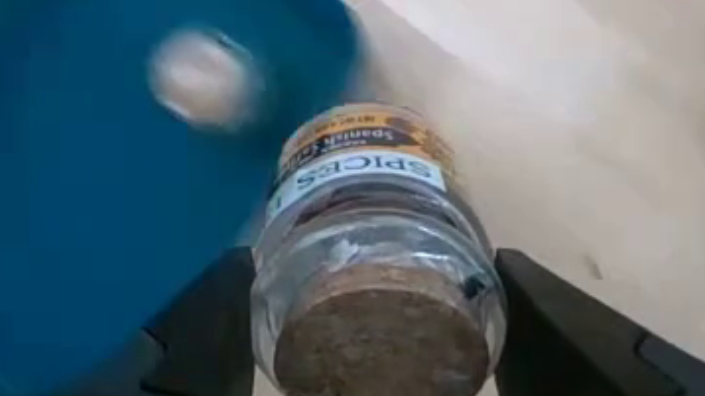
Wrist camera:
### So how far away from us is the cork lid at (371, 280) in this picture? Measure in mm. Answer in JSON.
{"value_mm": 86}

### What's the as-the-crow-flies distance from the cork lid at (371, 280) to point (576, 274)? Measure in mm. Answer in JSON.
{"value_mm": 211}

### Estimate the distance from the camera to point (105, 58). Measure in mm. Answer in JSON.
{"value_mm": 293}

### does point (576, 83) sit closer to the lens than point (353, 111) does
Answer in JSON.
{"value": false}

### How far would I have to move to get from point (542, 91) to point (353, 111) in a straight line? Measure in mm. Answer in JSON.
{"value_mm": 168}

### Determine whether point (576, 274) or point (585, 302) is closer to the camera. Answer in JSON.
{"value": "point (585, 302)"}

### how far is point (585, 302) from point (576, 83) in real life
Measure in mm. Answer in JSON.
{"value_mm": 199}

